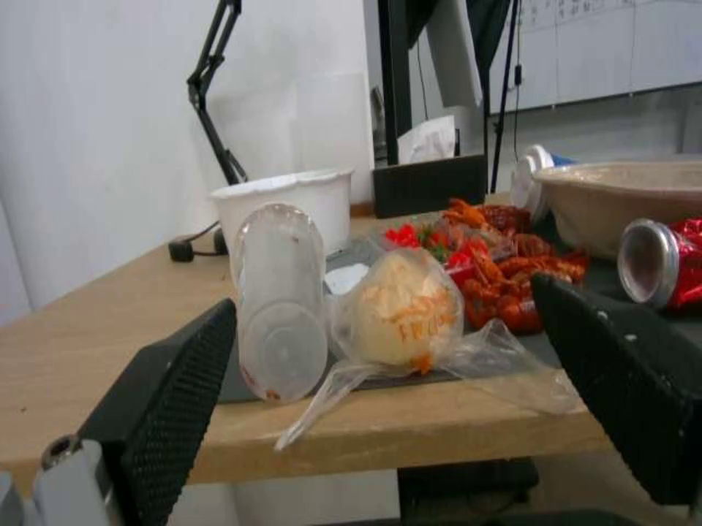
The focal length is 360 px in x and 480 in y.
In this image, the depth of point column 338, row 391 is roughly 0.227 meters.
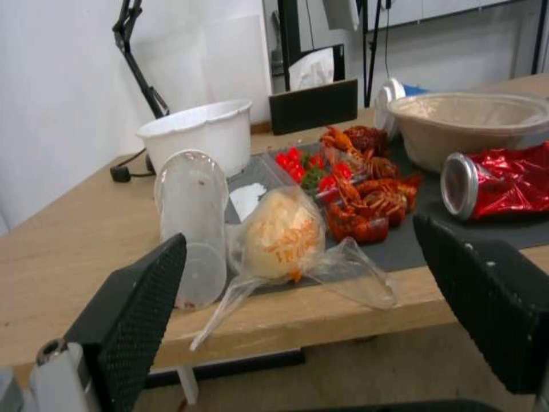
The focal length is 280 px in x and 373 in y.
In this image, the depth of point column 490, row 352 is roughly 0.079 meters.
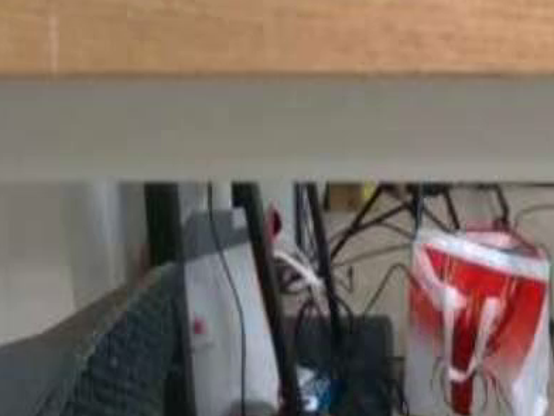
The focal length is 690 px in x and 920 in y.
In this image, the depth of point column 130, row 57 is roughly 0.194 meters.
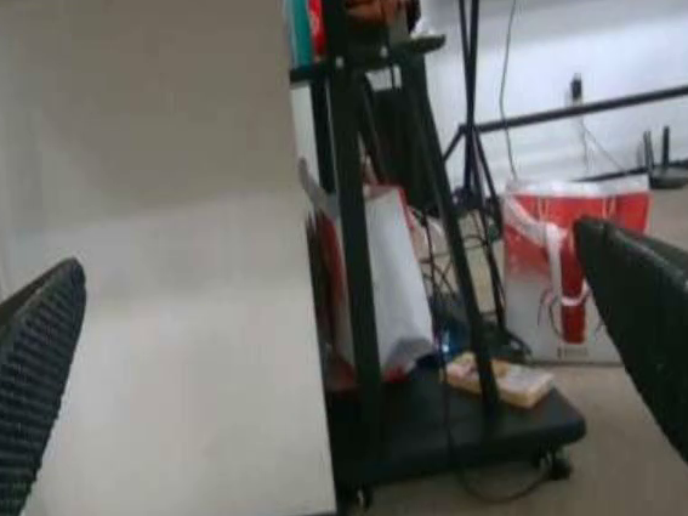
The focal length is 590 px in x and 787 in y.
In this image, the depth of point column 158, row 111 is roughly 0.813 meters.
